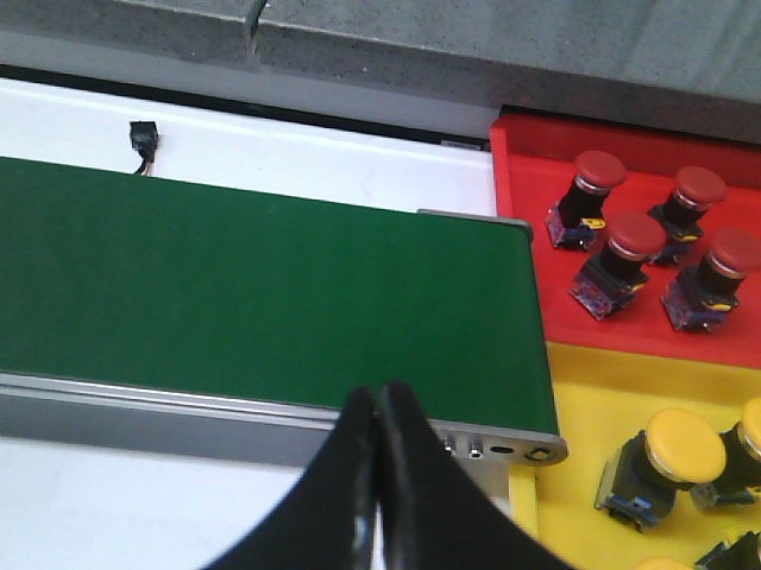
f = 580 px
In reality, the yellow button seen at <685, 445> is 3.6 centimeters wide.
The distance from the camera to the yellow tray is 39.1 centimeters.
